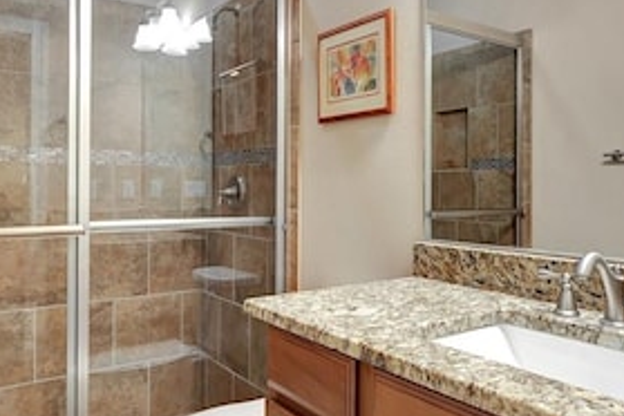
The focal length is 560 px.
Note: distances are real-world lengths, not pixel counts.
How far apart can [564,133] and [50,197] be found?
1.76 m

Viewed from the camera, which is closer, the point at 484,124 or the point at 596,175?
the point at 596,175

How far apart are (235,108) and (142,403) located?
130 centimetres

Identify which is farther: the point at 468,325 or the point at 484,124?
the point at 484,124

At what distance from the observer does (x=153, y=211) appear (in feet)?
7.55

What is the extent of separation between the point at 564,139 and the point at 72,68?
1633 mm

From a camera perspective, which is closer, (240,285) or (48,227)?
(48,227)

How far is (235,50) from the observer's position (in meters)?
2.41

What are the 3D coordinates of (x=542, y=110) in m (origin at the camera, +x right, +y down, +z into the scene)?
(0.58, -0.24, 1.32)

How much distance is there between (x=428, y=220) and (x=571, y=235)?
18.3 inches

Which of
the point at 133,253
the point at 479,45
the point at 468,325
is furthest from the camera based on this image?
the point at 133,253

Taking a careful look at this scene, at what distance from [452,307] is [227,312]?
144 centimetres

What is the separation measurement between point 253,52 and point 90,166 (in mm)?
799

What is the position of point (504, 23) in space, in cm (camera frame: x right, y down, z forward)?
(52, -49, 141)

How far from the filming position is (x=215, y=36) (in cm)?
241

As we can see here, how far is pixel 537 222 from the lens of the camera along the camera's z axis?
1350 mm

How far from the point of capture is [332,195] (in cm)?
205

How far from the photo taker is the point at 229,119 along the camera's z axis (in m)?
2.41

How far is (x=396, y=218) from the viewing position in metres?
1.75

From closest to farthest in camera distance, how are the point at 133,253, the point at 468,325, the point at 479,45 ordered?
the point at 468,325 → the point at 479,45 → the point at 133,253

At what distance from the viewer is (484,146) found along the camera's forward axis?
1496mm

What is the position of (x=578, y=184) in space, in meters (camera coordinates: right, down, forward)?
(0.64, -0.06, 1.26)

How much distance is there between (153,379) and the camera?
8.34 feet
